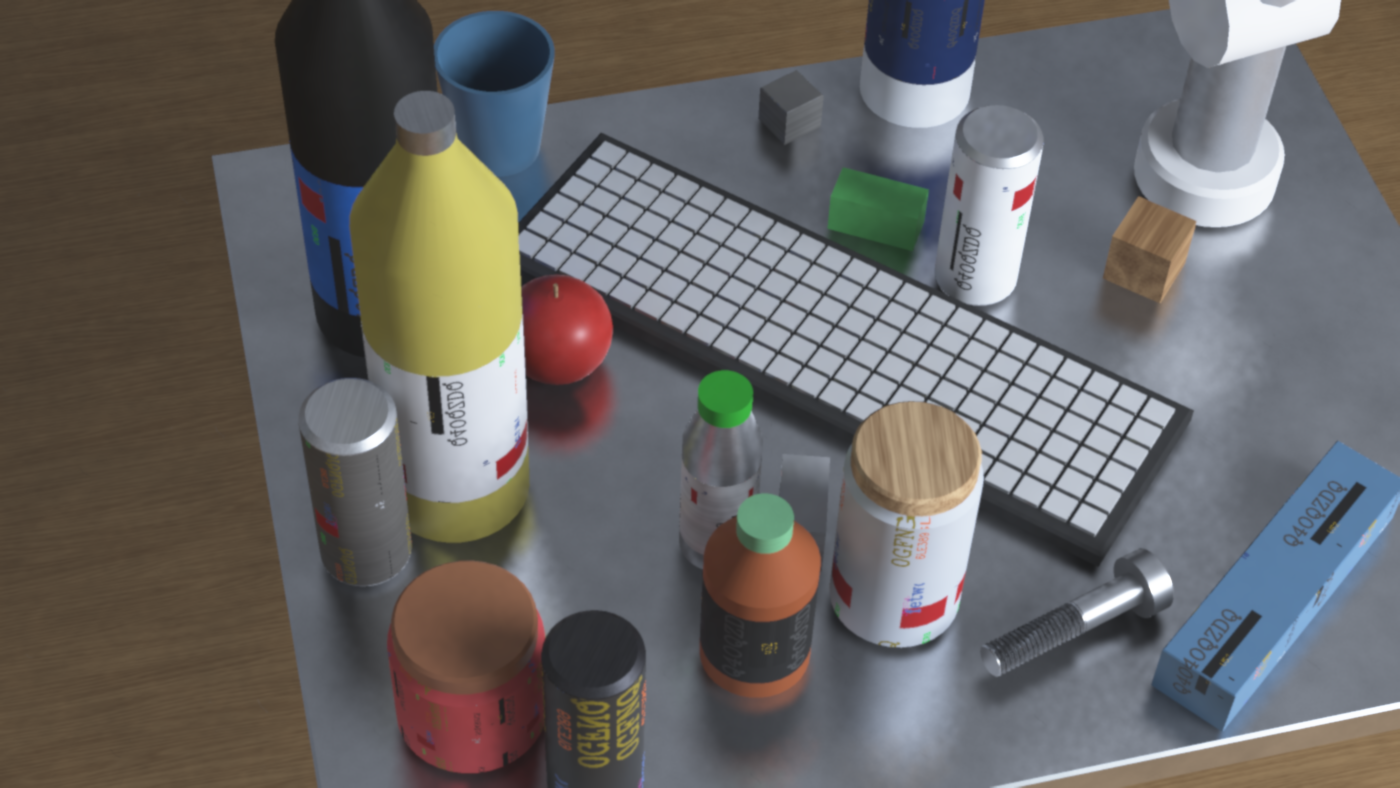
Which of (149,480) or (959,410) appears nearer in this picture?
(959,410)

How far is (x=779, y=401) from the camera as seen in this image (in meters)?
1.499

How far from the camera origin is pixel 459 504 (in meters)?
1.408

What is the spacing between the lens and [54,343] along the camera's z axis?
2321 millimetres

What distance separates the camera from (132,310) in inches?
92.47

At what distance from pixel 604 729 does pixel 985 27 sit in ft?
5.028

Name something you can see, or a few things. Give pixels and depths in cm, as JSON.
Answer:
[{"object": "bolt", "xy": [1086, 611], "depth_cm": 138.6}, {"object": "bottle", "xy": [717, 460], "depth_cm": 134.9}]

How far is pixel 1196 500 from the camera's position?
1.471m

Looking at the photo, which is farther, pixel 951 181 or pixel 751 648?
pixel 951 181

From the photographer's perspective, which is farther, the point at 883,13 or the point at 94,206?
the point at 94,206

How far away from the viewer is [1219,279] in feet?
5.192

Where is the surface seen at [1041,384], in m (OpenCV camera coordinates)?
(0.210, -0.006, 1.502)

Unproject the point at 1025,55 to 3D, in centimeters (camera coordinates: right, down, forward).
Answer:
(22.7, -23.6, 170.8)

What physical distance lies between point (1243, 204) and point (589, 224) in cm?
42.6

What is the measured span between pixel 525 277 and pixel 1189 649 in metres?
0.483

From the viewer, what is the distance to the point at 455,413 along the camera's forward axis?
1343mm

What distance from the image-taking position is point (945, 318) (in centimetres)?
153.3

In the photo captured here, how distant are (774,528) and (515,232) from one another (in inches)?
8.13
